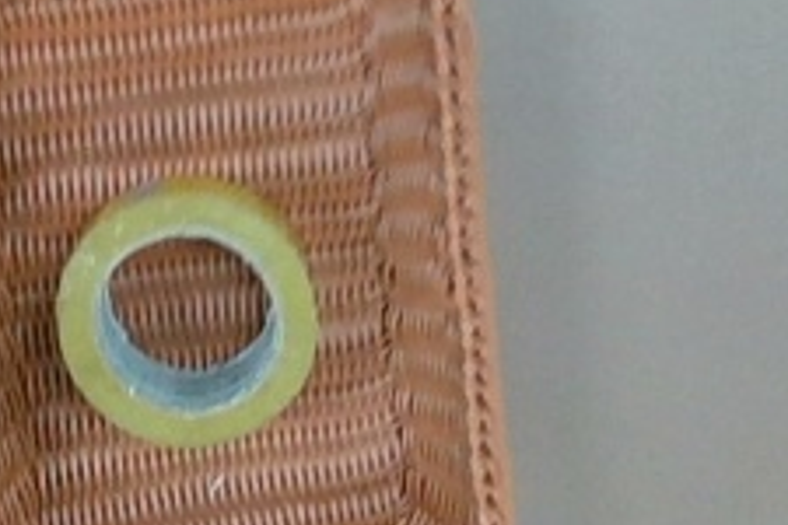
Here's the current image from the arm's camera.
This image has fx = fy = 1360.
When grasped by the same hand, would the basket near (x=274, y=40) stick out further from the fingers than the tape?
yes
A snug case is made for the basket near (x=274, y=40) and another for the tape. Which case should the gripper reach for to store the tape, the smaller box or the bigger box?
the smaller box
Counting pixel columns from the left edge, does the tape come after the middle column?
no
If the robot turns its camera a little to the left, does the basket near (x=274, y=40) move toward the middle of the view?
yes
